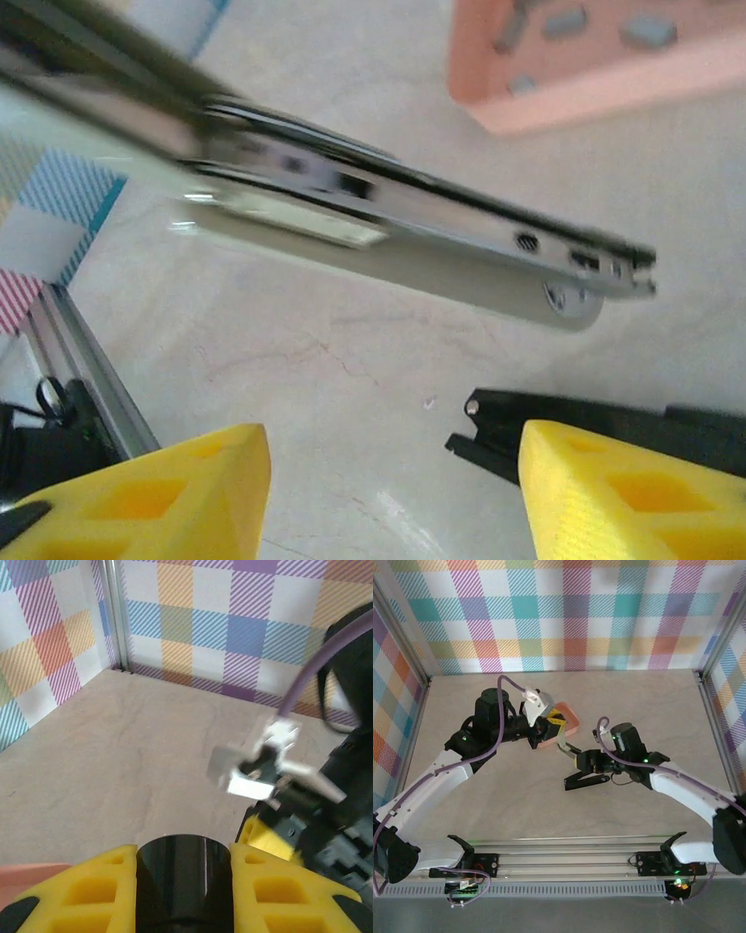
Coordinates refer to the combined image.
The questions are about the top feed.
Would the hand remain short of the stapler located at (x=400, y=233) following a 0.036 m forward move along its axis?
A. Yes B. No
A
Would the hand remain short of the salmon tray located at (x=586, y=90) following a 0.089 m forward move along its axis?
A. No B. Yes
B
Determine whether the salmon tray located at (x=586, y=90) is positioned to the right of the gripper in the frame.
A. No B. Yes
B
